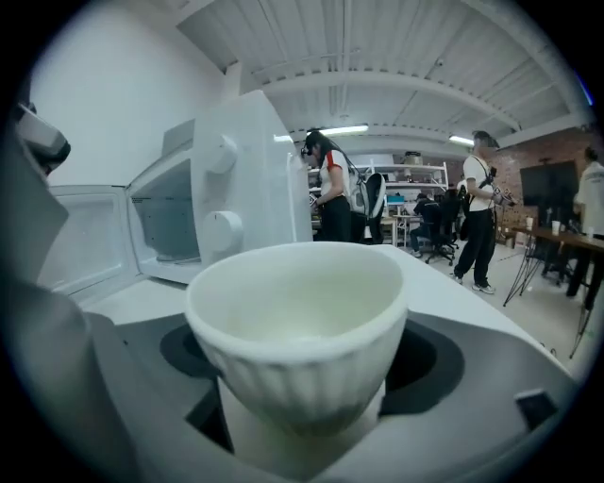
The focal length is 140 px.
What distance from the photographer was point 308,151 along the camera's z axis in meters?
1.178

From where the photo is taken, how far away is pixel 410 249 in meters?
2.186

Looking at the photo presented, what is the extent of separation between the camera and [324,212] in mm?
1150

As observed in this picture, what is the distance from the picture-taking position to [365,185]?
1.127 meters

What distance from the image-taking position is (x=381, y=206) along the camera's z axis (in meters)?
1.116

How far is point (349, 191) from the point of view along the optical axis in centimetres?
107.8

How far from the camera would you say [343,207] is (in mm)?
1078
